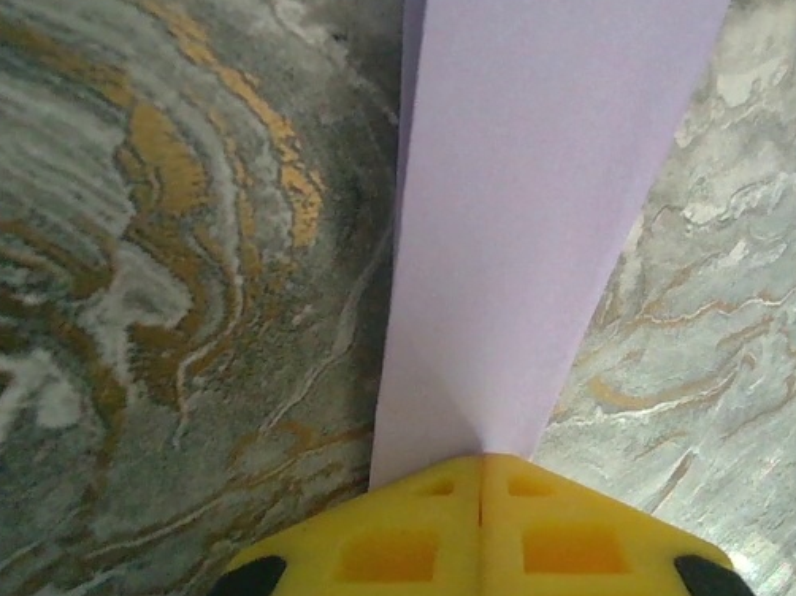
(1) What distance is the lavender paper at (562, 133) from the robot's fingertips?
Solution: My estimate: 0.054 metres.
